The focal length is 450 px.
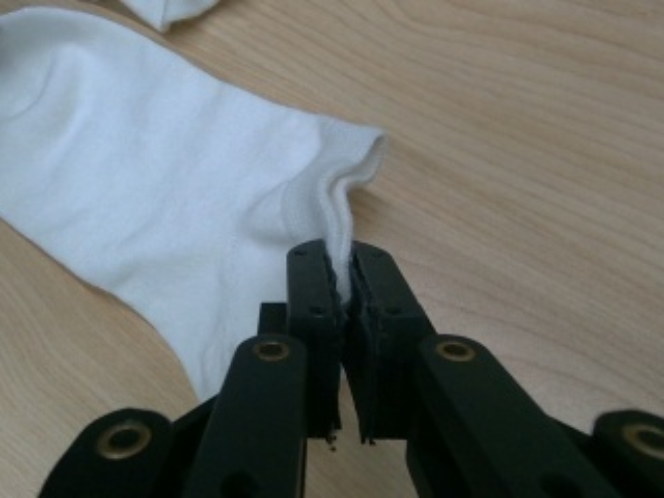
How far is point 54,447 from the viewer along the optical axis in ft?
0.408

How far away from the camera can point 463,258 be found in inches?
5.46

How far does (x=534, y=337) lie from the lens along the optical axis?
0.426 feet

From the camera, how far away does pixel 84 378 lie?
0.430 feet

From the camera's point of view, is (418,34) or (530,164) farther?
(418,34)

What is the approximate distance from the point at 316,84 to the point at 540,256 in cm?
9.5

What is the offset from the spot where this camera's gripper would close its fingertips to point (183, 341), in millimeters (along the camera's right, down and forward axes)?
(-40, 19, 8)

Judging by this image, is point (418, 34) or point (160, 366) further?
point (418, 34)

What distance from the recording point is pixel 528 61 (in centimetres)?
16.2

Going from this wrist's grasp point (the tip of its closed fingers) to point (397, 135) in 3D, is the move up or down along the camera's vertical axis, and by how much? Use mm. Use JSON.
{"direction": "up", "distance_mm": 45}

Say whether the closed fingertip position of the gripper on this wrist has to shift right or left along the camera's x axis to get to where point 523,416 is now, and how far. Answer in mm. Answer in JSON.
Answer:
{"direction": "right", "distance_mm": 24}

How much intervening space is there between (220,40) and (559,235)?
0.459ft

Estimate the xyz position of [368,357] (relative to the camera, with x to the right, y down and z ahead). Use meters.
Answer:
(0.006, 0.019, 0.079)

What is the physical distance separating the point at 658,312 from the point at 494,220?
4.9 centimetres

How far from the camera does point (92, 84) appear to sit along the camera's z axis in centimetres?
16.0

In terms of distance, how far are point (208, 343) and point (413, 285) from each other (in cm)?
6.2

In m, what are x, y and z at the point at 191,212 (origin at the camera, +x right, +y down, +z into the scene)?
(-0.043, -0.011, 0.134)

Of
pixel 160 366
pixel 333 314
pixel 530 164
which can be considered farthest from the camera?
pixel 530 164

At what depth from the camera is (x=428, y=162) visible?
0.150m

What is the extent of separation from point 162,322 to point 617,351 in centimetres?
12.5

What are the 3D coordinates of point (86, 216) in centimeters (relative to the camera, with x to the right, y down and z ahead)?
(-8.2, -1.1, 14.4)

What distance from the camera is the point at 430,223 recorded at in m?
0.143

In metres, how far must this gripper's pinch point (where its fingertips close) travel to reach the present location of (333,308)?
0.034

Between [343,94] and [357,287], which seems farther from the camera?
[343,94]

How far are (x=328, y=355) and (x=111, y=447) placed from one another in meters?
0.035

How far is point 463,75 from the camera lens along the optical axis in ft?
0.529

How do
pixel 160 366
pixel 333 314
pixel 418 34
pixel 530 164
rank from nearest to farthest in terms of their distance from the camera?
1. pixel 333 314
2. pixel 160 366
3. pixel 530 164
4. pixel 418 34
